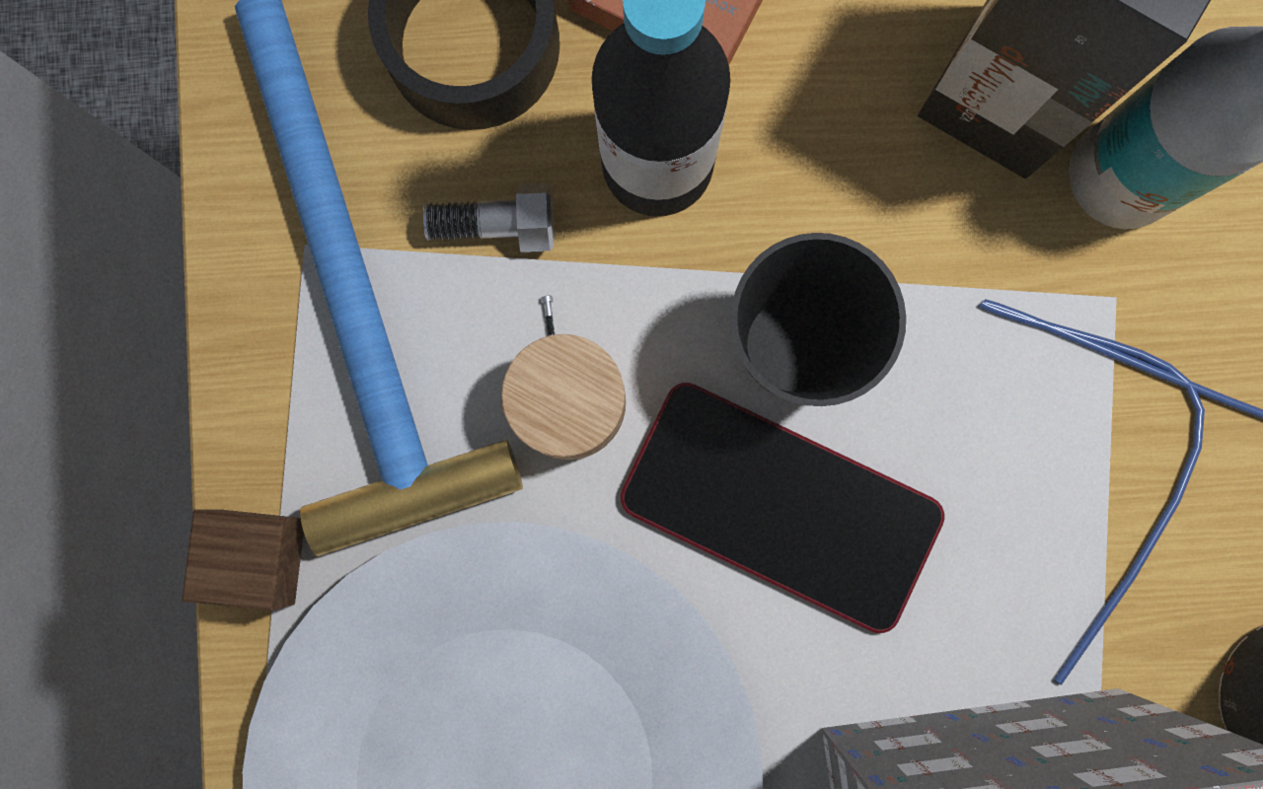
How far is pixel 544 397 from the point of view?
653mm

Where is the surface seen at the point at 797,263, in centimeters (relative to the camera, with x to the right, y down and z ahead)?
(8.0, -6.3, 64.3)

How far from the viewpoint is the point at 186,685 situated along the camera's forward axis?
1.364m

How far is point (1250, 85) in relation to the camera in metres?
0.536

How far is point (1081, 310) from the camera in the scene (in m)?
0.705

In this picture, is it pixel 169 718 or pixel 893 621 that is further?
pixel 169 718

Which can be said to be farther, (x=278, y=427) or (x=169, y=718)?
(x=169, y=718)

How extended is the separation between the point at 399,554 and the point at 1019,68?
379mm

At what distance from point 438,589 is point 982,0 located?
0.425 m

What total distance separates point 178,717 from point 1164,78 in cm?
111.1

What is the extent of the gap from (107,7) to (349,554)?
3.595 ft

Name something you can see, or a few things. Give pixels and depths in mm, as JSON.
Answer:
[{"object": "bolt", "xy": [498, 218], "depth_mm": 689}, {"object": "cylinder", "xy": [563, 396], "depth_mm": 653}]

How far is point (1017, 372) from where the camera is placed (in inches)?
27.68

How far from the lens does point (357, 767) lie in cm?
68.6

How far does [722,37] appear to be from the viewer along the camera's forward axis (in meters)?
0.693

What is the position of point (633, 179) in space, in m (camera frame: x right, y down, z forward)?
(0.001, -0.103, 0.644)

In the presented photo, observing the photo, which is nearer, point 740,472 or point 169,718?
point 740,472

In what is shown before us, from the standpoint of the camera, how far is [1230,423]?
27.62 inches
